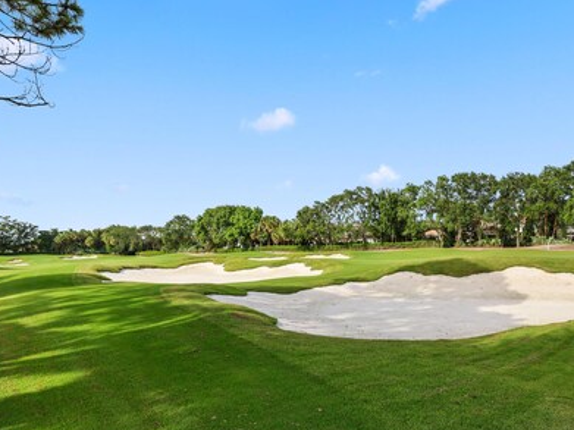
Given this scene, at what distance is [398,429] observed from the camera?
4.85m

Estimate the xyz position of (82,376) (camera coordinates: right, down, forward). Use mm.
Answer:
(-3522, 2859, 7849)

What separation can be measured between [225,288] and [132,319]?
960cm

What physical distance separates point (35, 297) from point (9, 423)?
46.8 feet

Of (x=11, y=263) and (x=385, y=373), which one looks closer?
(x=385, y=373)

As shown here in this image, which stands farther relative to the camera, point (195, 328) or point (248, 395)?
point (195, 328)

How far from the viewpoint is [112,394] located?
22.4 ft

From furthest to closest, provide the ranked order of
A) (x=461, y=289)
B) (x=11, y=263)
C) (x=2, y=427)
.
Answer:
(x=11, y=263) → (x=461, y=289) → (x=2, y=427)

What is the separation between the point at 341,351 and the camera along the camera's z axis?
29.3 ft

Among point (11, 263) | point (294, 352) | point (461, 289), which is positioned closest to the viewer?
point (294, 352)

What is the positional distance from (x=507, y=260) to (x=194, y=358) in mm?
20421

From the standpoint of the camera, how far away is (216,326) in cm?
1131

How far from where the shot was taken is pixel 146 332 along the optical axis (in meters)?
11.1

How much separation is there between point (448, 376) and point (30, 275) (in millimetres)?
32281

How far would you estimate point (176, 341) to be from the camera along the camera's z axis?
33.0 feet

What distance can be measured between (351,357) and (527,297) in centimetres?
1522

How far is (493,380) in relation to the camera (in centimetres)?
656

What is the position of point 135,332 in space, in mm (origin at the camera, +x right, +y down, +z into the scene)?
(-3742, 3000, 11191)

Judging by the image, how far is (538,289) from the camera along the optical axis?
1969cm

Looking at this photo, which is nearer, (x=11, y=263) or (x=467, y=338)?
(x=467, y=338)

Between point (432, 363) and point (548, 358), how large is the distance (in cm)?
271

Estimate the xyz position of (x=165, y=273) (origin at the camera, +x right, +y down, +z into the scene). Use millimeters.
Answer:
(-11127, 5631, 41469)

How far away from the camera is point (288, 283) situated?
24.6m
